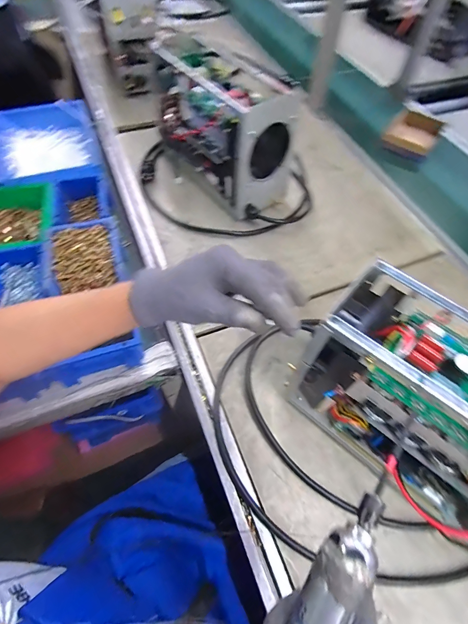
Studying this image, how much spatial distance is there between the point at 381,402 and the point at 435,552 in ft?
0.75

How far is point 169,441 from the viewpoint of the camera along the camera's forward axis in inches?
31.29

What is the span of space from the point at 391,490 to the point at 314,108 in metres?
1.08

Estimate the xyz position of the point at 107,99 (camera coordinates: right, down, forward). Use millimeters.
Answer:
(-393, -665, 1039)

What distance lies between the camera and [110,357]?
0.52m

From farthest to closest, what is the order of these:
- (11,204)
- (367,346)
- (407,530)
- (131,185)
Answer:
(131,185) > (11,204) > (407,530) > (367,346)

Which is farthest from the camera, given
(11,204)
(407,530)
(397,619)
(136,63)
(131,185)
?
(136,63)

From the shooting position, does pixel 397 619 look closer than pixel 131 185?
Yes

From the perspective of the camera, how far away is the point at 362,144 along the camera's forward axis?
975mm

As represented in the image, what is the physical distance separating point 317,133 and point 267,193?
15.25 inches

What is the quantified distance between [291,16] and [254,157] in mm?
1517

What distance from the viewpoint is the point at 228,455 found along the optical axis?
1.562ft

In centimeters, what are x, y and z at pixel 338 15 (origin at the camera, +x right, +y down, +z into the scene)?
(27.8, -78.1, 85.5)

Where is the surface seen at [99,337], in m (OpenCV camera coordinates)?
(-0.137, 0.027, 0.326)

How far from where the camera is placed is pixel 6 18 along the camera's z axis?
1151 mm

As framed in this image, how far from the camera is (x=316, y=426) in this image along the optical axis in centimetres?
48.8

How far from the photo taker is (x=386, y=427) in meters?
0.39

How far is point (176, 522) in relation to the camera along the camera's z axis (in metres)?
0.49

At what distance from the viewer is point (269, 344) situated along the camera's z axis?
57.1 cm

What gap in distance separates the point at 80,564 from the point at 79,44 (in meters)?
1.58

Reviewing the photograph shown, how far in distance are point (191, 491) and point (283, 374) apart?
271 mm

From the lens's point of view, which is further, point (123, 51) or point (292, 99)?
point (123, 51)

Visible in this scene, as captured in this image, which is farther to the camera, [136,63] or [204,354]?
[136,63]
